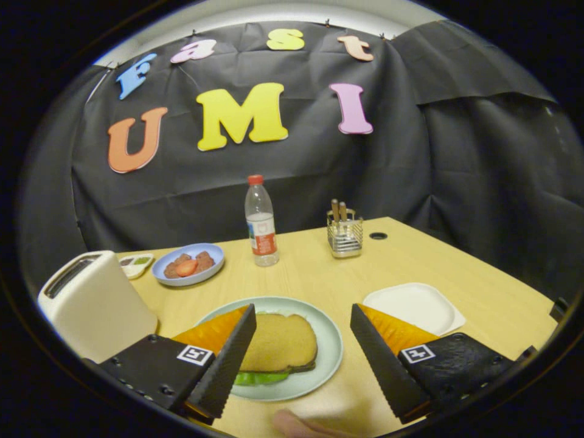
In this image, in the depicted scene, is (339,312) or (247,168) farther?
(247,168)

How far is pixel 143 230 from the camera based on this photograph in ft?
2.196

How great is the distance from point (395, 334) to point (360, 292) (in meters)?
0.259

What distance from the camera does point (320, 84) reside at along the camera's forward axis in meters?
0.666

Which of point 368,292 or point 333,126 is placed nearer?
point 368,292

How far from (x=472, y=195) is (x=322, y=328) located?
2.780 ft

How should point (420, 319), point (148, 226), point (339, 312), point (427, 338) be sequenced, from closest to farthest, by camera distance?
point (427, 338)
point (420, 319)
point (339, 312)
point (148, 226)

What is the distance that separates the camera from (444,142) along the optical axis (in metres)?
0.633

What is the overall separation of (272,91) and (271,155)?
1.112 ft

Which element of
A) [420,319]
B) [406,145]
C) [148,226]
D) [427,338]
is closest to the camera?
[427,338]

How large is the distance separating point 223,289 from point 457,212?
960 mm

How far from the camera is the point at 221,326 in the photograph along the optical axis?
103 millimetres

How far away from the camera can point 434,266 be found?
1.132 feet

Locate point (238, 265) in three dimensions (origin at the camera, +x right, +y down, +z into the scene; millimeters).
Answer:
(-142, 139, 492)

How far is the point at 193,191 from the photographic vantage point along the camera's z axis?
699 mm

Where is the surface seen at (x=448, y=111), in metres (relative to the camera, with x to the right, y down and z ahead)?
(0.700, -0.584, 0.530)

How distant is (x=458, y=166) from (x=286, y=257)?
846mm

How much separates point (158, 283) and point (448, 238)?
3.776ft

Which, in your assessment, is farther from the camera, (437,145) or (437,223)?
(437,223)

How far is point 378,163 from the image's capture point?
79.4cm

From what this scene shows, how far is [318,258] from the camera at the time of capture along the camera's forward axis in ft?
1.606

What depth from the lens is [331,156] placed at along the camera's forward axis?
0.765 metres

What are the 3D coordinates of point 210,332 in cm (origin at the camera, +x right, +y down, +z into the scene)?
(-5.3, 8.0, 9.4)
